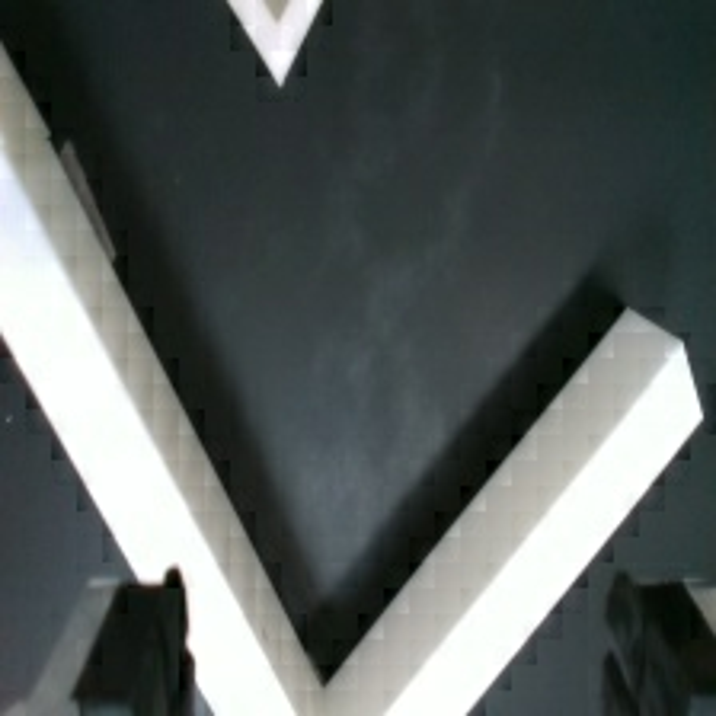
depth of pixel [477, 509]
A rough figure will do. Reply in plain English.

The photo places pixel [477, 509] at a depth of 8 in.

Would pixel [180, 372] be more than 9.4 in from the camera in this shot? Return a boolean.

False

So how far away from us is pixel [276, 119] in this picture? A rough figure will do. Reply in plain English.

The camera is separated from pixel [276, 119] by 7 in.

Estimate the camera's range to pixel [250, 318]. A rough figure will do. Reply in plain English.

Relative to the camera, pixel [250, 318] sits at a depth of 7 in.

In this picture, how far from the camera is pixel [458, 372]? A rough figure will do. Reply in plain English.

Pixel [458, 372] sits 8 in from the camera.

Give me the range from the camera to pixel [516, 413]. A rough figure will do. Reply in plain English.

Pixel [516, 413] lies at roughly 8 in from the camera.

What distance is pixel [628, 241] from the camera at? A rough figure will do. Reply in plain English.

The distance from the camera to pixel [628, 241] comes out to 8 in.

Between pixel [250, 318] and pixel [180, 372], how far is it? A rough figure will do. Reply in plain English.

The Euclidean distance from pixel [180, 372] to pixel [250, 318] measures 1 in.

